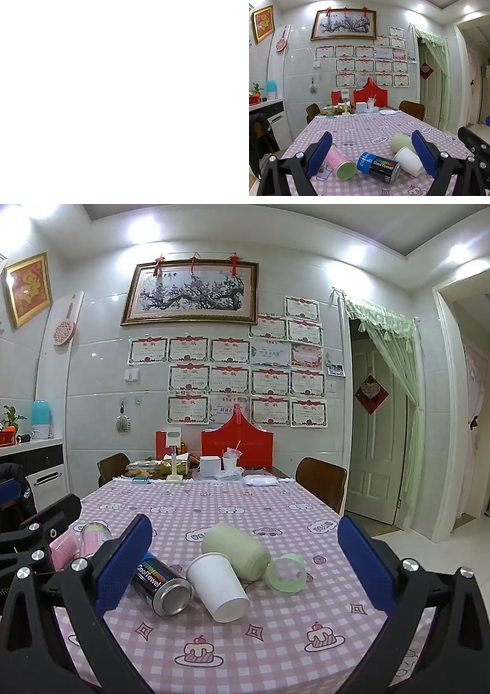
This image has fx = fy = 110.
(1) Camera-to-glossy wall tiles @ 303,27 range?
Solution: I'd estimate 1.17 metres.
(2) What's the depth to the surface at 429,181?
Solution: Roughly 0.20 metres from the viewpoint.
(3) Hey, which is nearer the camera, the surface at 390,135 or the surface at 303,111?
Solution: The surface at 390,135, by the look of it.
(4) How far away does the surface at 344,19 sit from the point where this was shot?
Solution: Maybe 1.29 metres.
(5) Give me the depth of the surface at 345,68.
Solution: It's 1.40 metres away.
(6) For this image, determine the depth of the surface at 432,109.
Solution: Looks like 2.21 metres.
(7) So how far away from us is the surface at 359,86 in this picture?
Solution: Depth: 1.46 metres.
